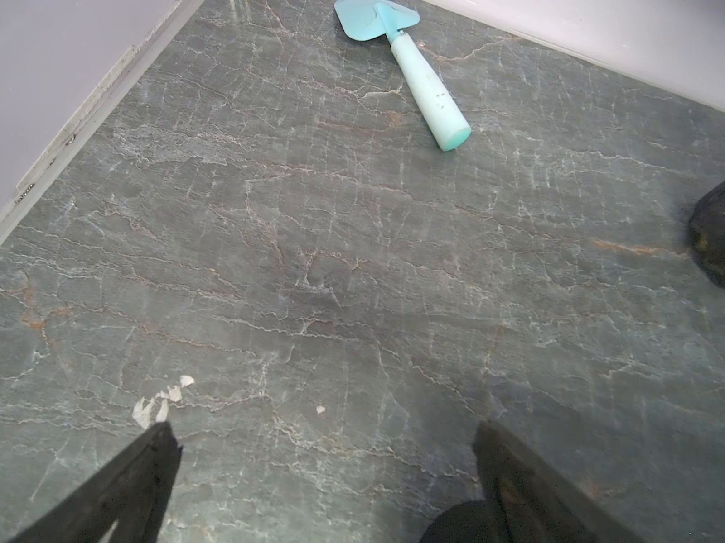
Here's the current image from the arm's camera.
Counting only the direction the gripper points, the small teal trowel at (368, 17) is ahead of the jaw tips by 11.0 inches.
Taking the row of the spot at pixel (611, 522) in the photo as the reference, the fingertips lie above it.
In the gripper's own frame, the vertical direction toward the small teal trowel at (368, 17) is up.
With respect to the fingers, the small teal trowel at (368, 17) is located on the right.
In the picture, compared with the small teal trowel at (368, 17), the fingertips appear lower.
